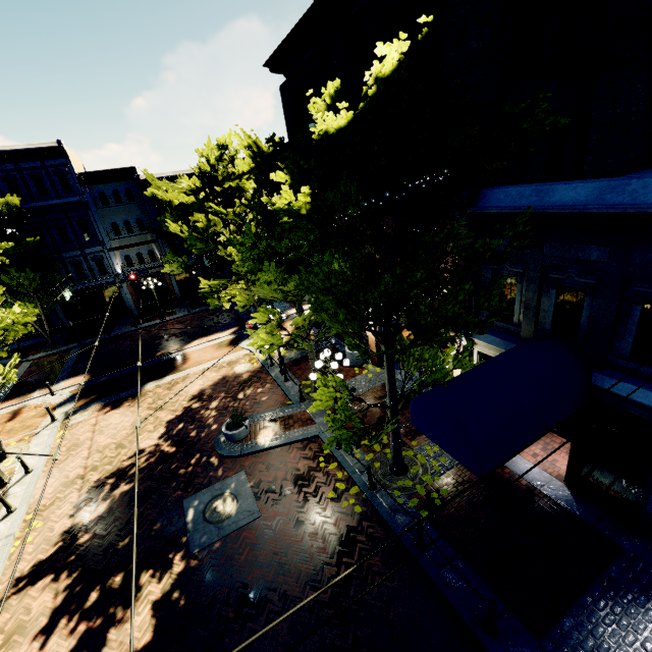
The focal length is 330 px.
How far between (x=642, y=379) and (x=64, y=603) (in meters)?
14.6

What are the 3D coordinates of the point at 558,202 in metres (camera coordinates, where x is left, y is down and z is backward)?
(-4.78, -2.54, -6.69)

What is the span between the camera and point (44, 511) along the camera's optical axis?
1106cm

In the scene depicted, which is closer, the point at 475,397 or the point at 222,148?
the point at 475,397

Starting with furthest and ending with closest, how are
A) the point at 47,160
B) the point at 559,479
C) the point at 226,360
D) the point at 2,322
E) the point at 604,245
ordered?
1. the point at 47,160
2. the point at 226,360
3. the point at 2,322
4. the point at 559,479
5. the point at 604,245

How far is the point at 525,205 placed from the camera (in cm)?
725

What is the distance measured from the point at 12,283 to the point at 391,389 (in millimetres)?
28571

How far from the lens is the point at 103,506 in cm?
1088

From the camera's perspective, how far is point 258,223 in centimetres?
1192

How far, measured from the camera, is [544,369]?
7.16 metres

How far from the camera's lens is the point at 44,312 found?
24875mm

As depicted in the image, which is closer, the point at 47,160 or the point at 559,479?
the point at 559,479

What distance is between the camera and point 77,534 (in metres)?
10.1

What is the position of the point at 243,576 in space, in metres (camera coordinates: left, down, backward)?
(2.07, 6.31, -8.23)

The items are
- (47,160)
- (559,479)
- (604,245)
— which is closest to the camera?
(604,245)

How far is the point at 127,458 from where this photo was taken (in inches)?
506

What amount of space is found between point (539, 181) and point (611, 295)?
493 cm

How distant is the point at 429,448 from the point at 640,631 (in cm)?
556

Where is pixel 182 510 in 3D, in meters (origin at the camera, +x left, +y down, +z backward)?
(4.50, 5.82, -10.26)

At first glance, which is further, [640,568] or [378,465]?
[378,465]

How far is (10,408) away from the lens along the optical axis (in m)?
17.9

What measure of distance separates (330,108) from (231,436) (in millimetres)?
10936

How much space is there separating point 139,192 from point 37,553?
27.2 metres
